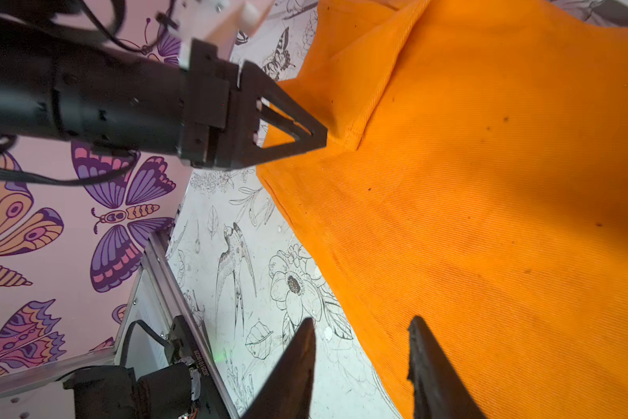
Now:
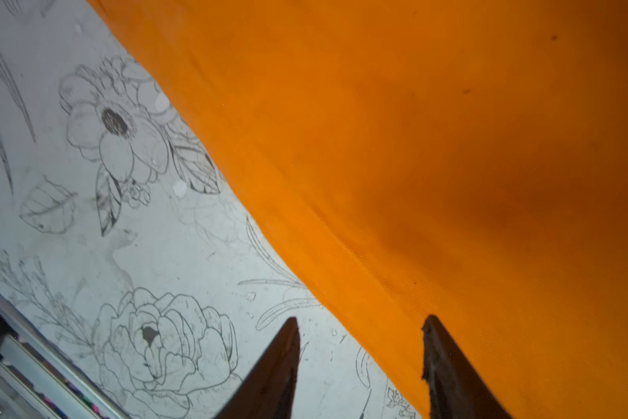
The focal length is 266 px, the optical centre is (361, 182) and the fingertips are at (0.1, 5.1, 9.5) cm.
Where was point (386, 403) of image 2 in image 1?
out of view
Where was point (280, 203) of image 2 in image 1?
[391, 361]
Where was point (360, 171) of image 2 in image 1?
[450, 339]
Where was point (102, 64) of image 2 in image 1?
[289, 248]
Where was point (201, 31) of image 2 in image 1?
[339, 236]
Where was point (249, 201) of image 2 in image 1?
[371, 354]
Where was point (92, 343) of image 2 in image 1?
out of view
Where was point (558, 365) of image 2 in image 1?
out of view
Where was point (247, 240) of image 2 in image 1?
[373, 382]
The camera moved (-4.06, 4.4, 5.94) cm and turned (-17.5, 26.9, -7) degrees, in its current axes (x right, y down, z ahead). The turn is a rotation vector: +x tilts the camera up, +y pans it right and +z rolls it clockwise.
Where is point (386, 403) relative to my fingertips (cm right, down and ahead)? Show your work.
Match in image 1: out of view, so can't triangulate
Depth ~ 18.5 cm
Right of the camera ~ 1.7 cm
Down from the camera ~ 14.4 cm
Offset = (right, down, depth) - fingertips = (1.7, 14.4, 18.5) - (0.1, 5.1, 9.5) = (1.6, 9.3, 9.0) cm
Between the fingers? no
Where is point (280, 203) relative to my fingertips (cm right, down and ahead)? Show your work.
Match in image 1: (391, 361)
Lens distortion: small, but non-square pixels can throw off triangulation
Depth ~ 16.0 cm
Right of the camera = (x - centre x) * depth / focal length = (280 - 361) * 16.0 / 266 = -4.9 cm
Down from the camera = (y - centre y) * depth / focal length = (203 - 182) * 16.0 / 266 = 1.3 cm
Offset = (right, down, depth) - fingertips = (-4.9, 1.3, 16.0) - (0.1, 5.1, 9.5) = (-5.0, -3.8, 6.5) cm
Between the fingers? no
